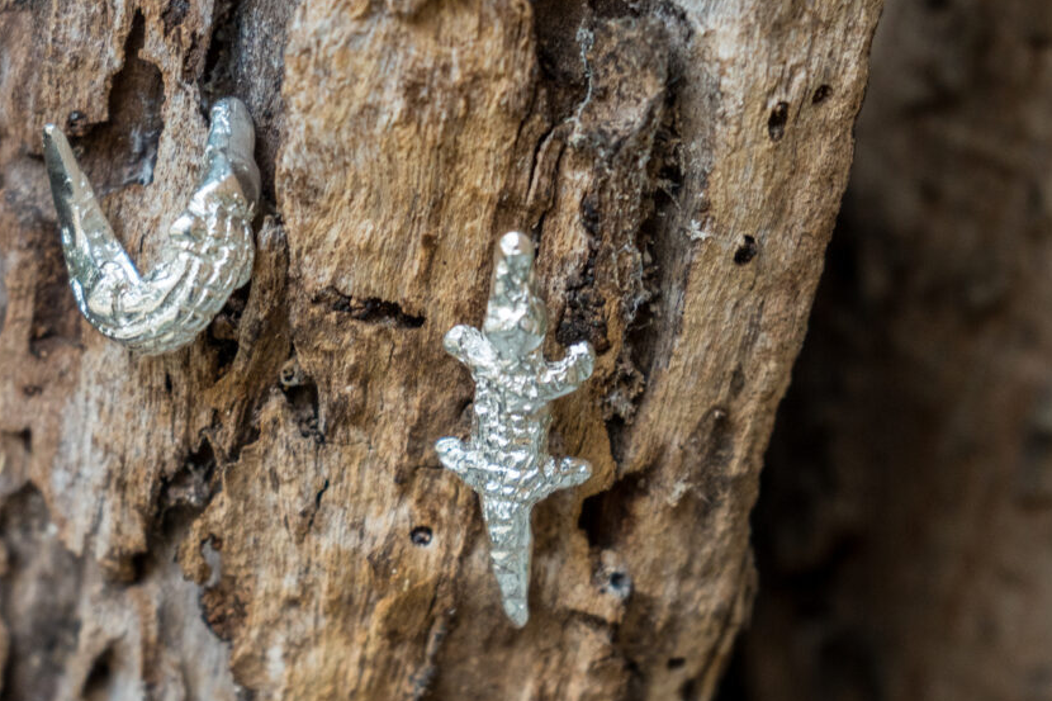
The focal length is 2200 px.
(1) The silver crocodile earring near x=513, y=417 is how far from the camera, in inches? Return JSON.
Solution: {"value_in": 3.5}
